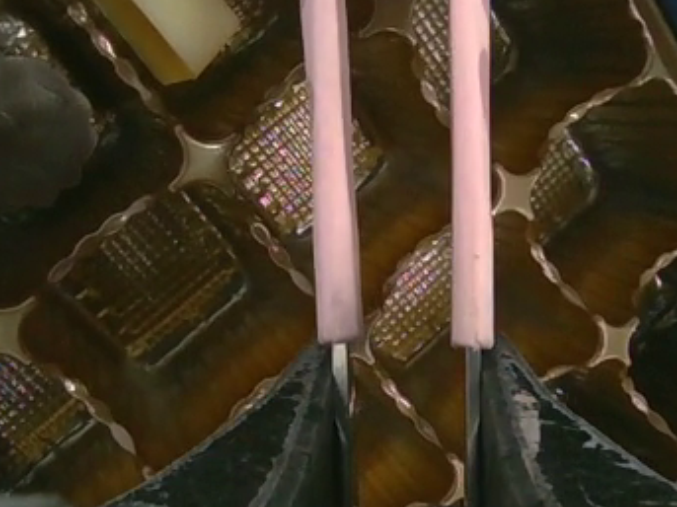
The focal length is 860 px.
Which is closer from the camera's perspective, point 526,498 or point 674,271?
point 526,498

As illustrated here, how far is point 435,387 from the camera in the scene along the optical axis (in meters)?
0.18

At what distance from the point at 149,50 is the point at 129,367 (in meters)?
0.07

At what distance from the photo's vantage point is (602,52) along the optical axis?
0.18 meters

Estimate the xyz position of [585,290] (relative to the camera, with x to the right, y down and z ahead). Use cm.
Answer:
(5.6, 0.8, 18.9)

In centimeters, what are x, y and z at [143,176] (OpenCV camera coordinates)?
(-3.4, -1.4, 15.3)

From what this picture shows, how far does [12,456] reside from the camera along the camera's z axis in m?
0.19

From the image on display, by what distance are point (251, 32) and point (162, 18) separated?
0.058ft

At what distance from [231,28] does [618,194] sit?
102 millimetres

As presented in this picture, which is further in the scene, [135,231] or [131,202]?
[135,231]

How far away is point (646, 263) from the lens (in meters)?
0.19

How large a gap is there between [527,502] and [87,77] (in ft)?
0.40

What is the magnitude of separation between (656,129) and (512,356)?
8.2 centimetres

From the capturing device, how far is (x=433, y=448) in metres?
0.18

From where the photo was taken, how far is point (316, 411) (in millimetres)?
106

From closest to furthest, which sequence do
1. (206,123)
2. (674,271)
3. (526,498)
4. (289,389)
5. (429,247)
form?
1. (526,498)
2. (289,389)
3. (206,123)
4. (429,247)
5. (674,271)

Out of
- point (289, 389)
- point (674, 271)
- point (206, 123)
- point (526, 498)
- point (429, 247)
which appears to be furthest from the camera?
point (674, 271)

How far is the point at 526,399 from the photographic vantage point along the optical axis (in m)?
0.11

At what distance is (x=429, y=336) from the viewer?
0.602 feet

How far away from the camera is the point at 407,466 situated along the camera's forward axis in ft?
0.59

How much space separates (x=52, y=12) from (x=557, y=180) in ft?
0.41

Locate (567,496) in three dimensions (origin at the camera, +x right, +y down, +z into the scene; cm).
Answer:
(2.1, 2.3, 7.8)

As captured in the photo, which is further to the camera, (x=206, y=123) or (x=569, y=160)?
(x=569, y=160)
